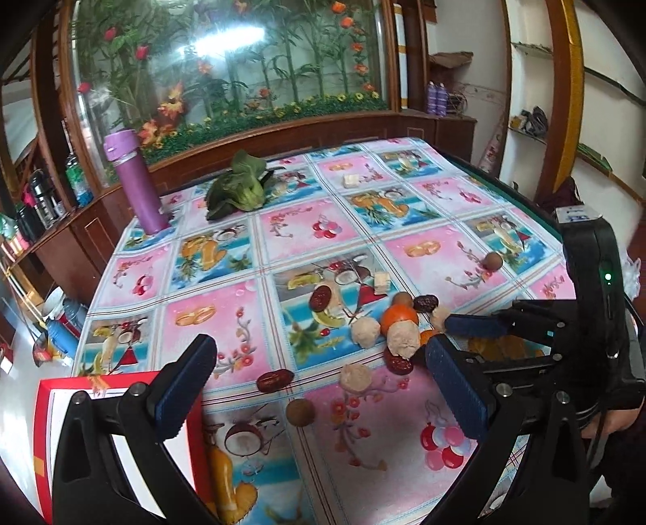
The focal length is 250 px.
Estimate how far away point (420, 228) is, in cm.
33.6
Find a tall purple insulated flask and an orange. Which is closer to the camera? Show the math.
Tall purple insulated flask: at (149, 204), depth ≈ 38.8 cm
Orange: at (395, 312), depth ≈ 20.2 cm
Comparison: 20.2 < 38.8
Answer: orange
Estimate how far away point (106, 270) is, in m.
0.324
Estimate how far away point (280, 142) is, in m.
1.146
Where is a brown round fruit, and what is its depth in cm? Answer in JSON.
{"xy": [301, 412], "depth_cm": 15.9}
